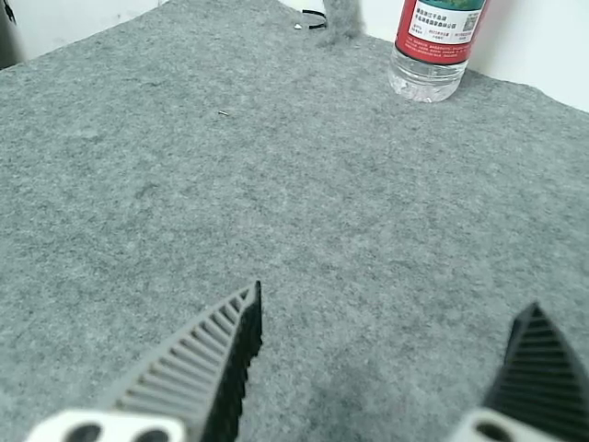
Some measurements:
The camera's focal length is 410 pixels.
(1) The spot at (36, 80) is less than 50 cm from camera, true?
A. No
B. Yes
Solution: B. Yes
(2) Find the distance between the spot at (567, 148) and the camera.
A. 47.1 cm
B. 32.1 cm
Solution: B. 32.1 cm
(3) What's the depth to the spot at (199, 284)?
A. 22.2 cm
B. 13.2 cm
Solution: A. 22.2 cm
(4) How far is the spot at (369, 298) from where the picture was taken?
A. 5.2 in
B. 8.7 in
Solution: B. 8.7 in
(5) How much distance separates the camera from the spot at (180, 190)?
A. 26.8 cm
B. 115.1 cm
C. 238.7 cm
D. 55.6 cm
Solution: A. 26.8 cm
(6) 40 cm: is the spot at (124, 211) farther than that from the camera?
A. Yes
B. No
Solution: B. No
